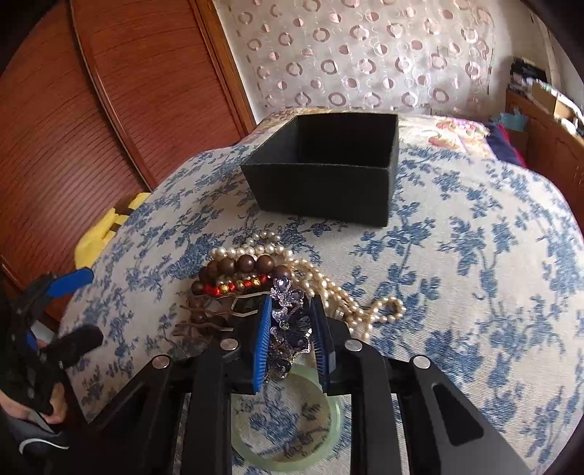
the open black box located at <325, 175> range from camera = 16 cm
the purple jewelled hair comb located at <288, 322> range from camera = 12 cm
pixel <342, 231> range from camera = 18 cm
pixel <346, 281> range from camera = 15 cm
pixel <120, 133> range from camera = 60 cm
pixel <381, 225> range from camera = 17 cm
